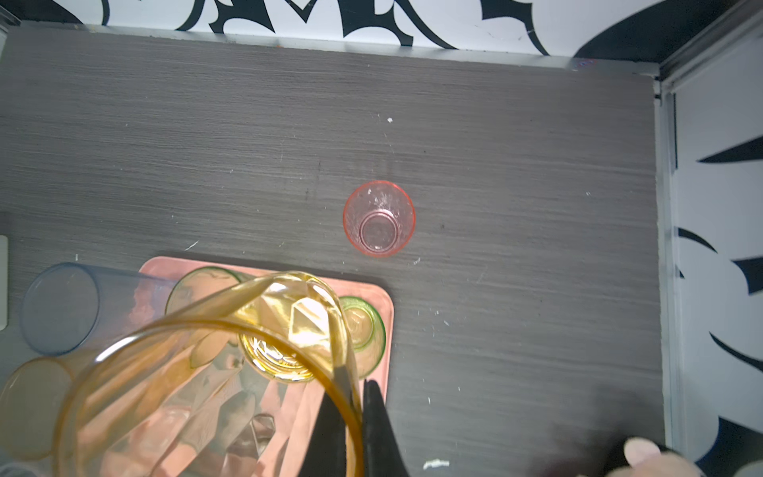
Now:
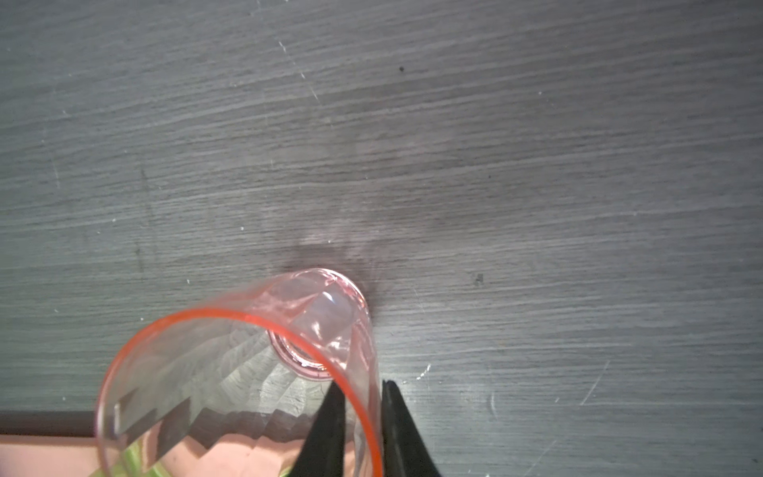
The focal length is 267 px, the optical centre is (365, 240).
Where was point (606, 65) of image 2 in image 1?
[488, 165]
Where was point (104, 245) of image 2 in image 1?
[292, 187]
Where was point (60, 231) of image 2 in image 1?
[273, 178]
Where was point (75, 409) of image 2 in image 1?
[247, 258]
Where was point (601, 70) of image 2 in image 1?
[487, 166]
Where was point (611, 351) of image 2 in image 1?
[487, 261]
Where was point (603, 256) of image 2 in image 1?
[486, 225]
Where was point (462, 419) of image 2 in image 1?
[429, 283]
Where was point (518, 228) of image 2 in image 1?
[458, 210]
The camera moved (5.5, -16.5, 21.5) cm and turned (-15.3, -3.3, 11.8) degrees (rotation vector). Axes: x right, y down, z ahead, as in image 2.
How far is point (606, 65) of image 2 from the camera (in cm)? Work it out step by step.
Match in image 1: (488, 165)
Lens distortion: small, but non-square pixels can throw off triangulation
Depth by eye ≈ 12.8 cm
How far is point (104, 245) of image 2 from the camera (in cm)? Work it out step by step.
Match in image 1: (292, 187)
Lens distortion: small
Without the rotation = (292, 187) rotated by (15.3, 3.3, -11.8) degrees = (285, 125)
Parallax in x = 285 − 104 = 181 px
Pixels from centre = 285 − 365 = -80 px
Depth = (focal length × move right − pixels from centre × move ahead) / parallax = (267 × 5.5 − (-80) × 21.5) / 181 = (1468.5 − (-1720)) / 181 = 3188.5 / 181 = 17.6 cm
